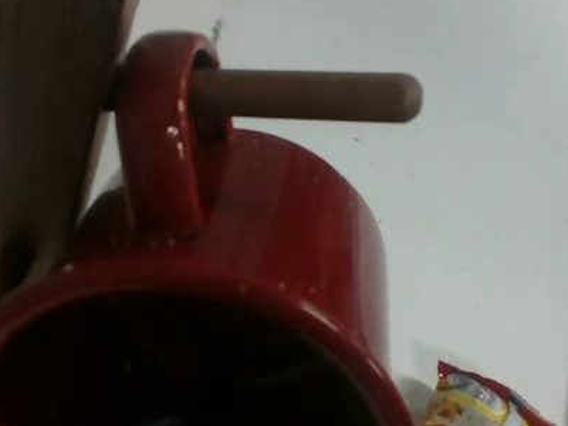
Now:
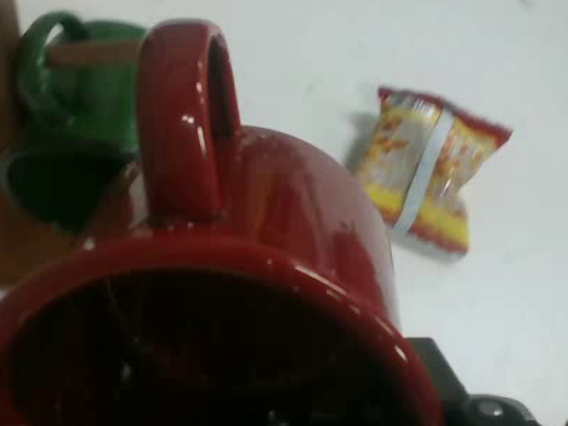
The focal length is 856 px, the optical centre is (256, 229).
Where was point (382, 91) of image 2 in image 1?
[444, 366]
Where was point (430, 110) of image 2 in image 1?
[498, 404]
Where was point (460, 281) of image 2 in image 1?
out of view
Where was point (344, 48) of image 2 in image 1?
[403, 300]
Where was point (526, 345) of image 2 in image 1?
out of view
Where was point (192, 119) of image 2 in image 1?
moved
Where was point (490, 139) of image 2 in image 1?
out of view
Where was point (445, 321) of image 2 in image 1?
out of view
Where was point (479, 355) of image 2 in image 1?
out of view
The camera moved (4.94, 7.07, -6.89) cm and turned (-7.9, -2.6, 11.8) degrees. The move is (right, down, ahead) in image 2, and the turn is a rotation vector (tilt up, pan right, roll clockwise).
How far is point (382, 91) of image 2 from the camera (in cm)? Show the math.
In image 1: (444, 366)
Lens distortion: small
With the camera's turn undone = (444, 366) rotated by (7.9, 2.6, -11.8) degrees = (495, 203)
Disparity in x = 495 − 382 = 113 px
Pixels from centre = 495 − 256 = 239 px
Depth = (focal length × move right − pixels from centre × move ahead) ÷ disparity = (856 × 4.94 − 239 × (-6.89)) ÷ 113 = (4228.64 − (-1646.71)) ÷ 113 = 5875.35 ÷ 113 = 52.0 cm
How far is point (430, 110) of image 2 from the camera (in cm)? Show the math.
In image 1: (498, 404)
Lens distortion: small
With the camera's turn undone = (498, 404) rotated by (7.9, 2.6, -11.8) degrees = (555, 229)
Disparity in x = 555 − 430 = 125 px
Pixels from centre = 555 − 256 = 299 px
Depth = (focal length × move right − pixels from centre × move ahead) ÷ disparity = (856 × 4.94 − 299 × (-6.89)) ÷ 125 = (4228.64 − (-2060.11)) ÷ 125 = 6288.75 ÷ 125 = 50.3 cm
